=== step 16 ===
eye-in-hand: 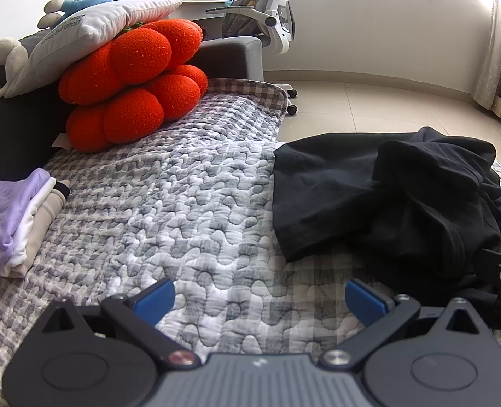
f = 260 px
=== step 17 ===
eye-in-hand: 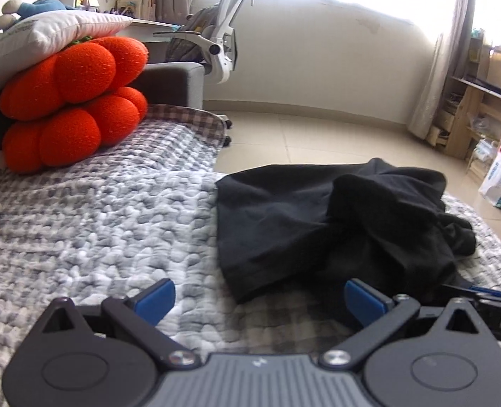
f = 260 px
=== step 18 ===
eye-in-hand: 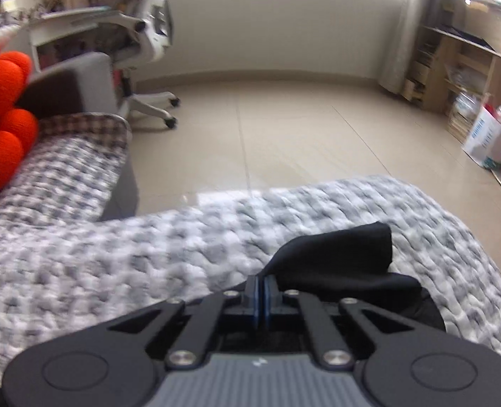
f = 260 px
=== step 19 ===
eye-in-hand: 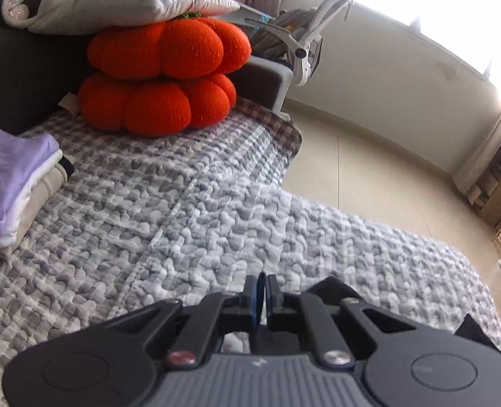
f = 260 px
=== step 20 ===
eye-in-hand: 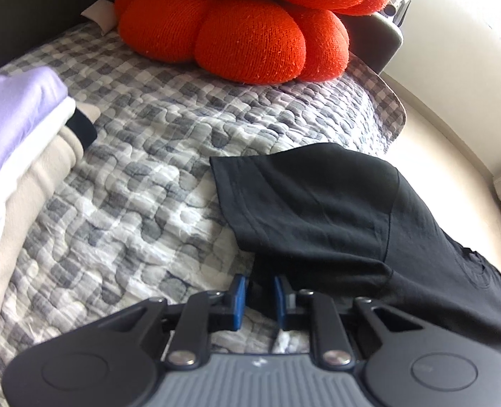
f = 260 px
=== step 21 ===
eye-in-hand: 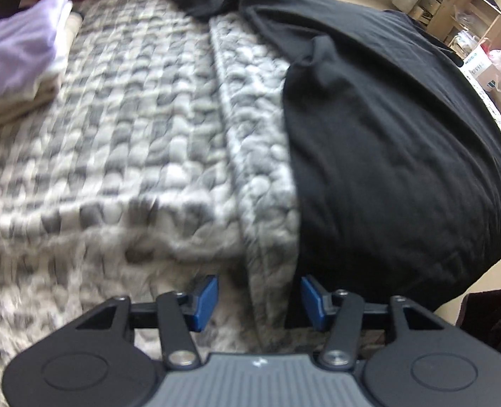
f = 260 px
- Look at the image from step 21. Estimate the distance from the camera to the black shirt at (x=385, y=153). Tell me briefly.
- Looks like 0.194 meters.
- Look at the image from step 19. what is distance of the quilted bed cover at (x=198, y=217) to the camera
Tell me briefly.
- It's 0.323 meters away.
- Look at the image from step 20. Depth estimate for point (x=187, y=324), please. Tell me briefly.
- Roughly 0.079 meters from the viewpoint.
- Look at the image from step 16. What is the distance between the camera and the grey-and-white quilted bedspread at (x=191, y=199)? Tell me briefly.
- Estimated at 0.299 meters.
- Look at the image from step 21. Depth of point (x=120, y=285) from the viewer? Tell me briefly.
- It's 0.140 meters away.
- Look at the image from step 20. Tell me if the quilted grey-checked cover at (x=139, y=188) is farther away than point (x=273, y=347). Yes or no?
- Yes.
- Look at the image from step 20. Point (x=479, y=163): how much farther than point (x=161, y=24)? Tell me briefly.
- By about 1.401 meters.
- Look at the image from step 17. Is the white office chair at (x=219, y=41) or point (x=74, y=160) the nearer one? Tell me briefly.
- Point (x=74, y=160) is in front.
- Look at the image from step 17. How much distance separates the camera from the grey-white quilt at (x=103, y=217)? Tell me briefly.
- Estimated at 0.274 meters.
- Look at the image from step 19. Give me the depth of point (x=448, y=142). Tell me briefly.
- Point (x=448, y=142) sits about 1.833 meters away.
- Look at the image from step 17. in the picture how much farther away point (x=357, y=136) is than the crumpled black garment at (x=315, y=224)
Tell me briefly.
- 1.673 meters farther.
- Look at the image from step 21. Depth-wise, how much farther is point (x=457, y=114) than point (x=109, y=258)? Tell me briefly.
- Just about 0.102 meters.
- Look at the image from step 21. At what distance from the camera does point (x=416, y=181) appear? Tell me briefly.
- 0.192 meters.
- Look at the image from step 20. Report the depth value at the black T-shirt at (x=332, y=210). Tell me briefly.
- About 0.188 meters from the camera.
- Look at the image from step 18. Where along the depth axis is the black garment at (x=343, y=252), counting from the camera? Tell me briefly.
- Looks like 0.186 meters.
